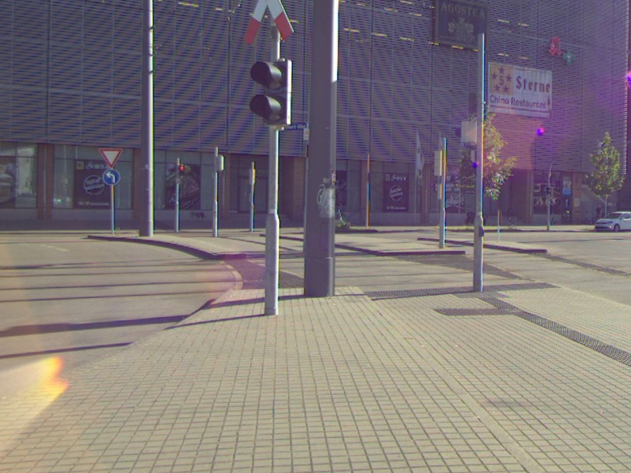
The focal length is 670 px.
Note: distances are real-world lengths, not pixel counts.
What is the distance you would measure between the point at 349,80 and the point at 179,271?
36.9 m

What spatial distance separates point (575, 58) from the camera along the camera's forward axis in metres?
58.2

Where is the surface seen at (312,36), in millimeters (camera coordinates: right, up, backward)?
(-27, 2870, -9921)

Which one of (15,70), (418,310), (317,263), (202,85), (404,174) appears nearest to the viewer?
(418,310)

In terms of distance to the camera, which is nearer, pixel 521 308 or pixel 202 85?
pixel 521 308

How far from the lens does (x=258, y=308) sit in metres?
8.45

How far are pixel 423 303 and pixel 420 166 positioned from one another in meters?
43.5

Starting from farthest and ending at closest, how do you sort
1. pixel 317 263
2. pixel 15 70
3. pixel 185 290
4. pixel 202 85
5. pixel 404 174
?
1. pixel 404 174
2. pixel 202 85
3. pixel 15 70
4. pixel 185 290
5. pixel 317 263

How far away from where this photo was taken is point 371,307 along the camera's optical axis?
8.51 meters

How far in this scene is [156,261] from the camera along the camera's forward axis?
16222mm

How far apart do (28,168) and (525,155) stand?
37537mm

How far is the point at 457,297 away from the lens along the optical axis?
10388mm

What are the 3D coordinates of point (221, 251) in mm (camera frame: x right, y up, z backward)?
(-2380, -349, -17942)

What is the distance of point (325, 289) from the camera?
33.4 ft

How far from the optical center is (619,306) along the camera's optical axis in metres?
9.55

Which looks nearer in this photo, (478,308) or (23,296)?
(478,308)

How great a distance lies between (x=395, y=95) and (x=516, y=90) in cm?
1182

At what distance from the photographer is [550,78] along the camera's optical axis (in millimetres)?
56504

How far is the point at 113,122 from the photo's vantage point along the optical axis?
141 ft

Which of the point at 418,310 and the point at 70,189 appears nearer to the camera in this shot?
the point at 418,310

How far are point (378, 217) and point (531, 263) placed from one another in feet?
103

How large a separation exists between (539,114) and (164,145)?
3205 centimetres

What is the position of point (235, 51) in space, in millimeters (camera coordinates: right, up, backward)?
(-5231, 12061, -45461)
